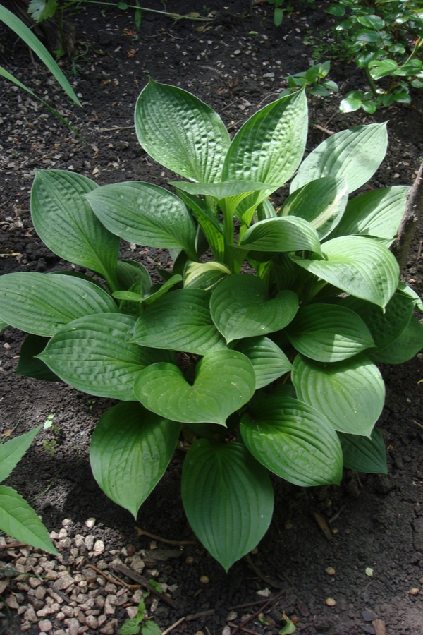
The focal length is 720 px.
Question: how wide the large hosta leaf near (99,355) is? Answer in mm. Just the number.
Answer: 122

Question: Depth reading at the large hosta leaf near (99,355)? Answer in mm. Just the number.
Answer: 1089

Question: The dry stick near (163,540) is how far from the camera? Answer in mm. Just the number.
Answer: 1163

